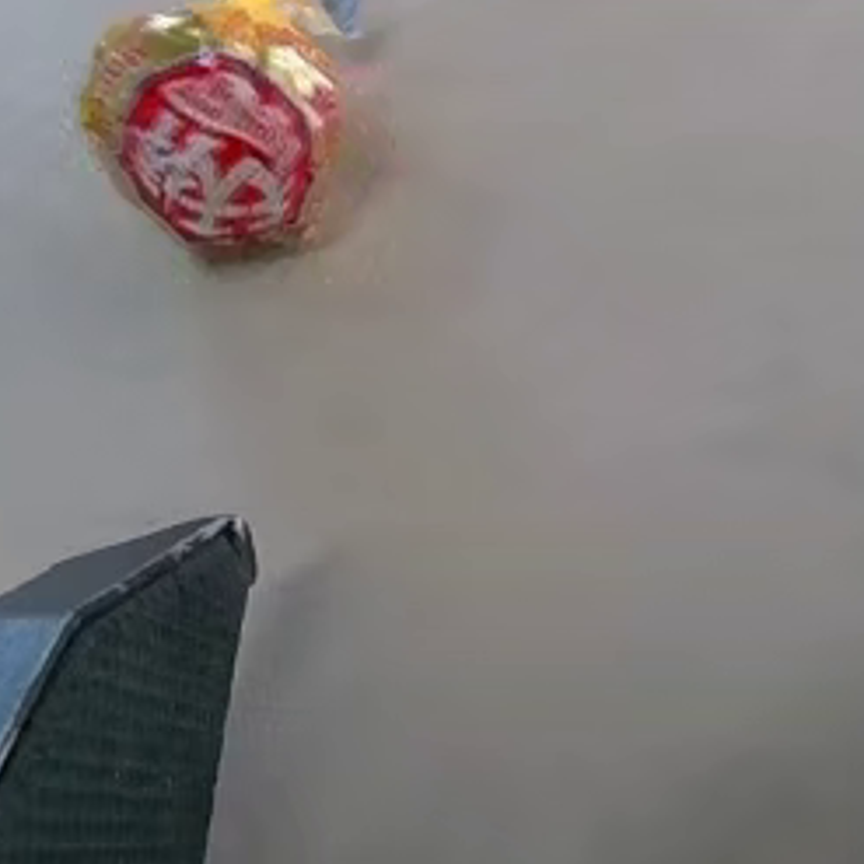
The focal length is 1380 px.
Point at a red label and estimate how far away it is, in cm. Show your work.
Location: (218, 152)
Opposite edges: (149, 81), (295, 227)
Apparent size = √((295 - 149)² + (227 - 81)²) = 206 px
True size ≈ 2.0 cm
Depth = focal length × true size / apparent size = 1380 × 2.0 / 206 = 13.4 cm
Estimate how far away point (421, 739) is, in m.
0.11
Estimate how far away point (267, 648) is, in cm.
11.3
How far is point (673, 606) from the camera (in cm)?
11.2
